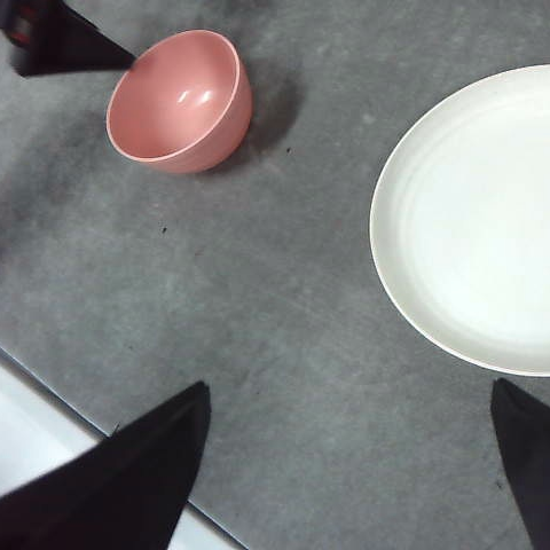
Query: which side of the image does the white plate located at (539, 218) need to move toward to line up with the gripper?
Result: Left
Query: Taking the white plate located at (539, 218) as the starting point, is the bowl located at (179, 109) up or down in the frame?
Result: Up
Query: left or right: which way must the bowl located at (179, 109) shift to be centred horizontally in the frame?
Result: Right
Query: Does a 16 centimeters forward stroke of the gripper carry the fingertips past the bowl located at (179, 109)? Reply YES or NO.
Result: NO
